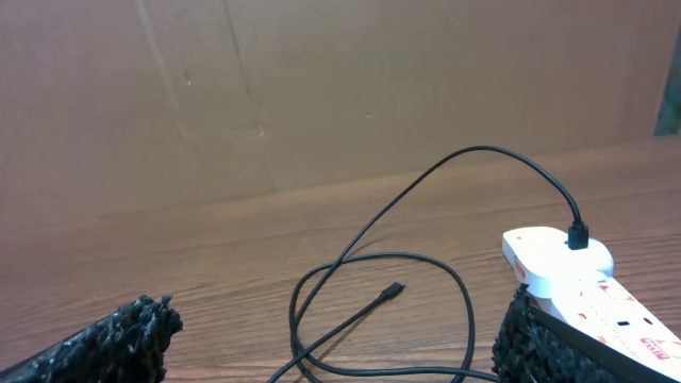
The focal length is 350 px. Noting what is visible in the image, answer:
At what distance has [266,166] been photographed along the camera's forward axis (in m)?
0.641

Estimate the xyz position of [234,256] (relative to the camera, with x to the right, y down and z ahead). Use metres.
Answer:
(-0.142, 0.092, 0.477)

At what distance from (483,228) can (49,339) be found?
20.79 inches

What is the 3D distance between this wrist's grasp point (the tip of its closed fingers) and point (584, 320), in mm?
259

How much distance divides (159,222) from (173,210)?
0.149 feet

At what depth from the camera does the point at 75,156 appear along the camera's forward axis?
65.6 cm

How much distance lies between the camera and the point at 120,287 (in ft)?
1.511

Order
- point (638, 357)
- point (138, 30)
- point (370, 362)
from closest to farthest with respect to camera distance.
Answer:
point (638, 357) → point (370, 362) → point (138, 30)

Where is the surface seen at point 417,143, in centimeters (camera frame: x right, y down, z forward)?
(14.1, -8.2, 60.5)

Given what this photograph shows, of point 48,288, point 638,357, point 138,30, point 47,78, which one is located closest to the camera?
point 638,357

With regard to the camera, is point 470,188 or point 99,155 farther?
point 99,155

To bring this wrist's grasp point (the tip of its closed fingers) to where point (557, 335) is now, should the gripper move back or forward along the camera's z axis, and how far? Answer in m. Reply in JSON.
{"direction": "back", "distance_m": 0.022}

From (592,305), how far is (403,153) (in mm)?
387

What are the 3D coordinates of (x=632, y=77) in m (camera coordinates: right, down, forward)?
(0.466, -0.178, 0.540)

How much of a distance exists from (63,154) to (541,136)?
87.8 centimetres

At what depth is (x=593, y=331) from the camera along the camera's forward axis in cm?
25.1

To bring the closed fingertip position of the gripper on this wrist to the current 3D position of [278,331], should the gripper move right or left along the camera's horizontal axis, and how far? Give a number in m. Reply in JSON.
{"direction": "left", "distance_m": 0.058}

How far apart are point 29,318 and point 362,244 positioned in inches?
17.05

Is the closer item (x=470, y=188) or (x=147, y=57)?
(x=470, y=188)

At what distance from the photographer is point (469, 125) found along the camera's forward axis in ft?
1.925

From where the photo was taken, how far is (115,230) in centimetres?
63.4

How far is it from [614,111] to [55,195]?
41.19 inches

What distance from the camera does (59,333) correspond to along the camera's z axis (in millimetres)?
397

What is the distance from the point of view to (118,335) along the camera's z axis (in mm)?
73

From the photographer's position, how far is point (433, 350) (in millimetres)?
289

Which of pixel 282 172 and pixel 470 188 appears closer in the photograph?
pixel 470 188

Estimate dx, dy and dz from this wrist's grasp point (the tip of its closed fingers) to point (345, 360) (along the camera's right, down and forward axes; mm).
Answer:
(7, 112, 202)
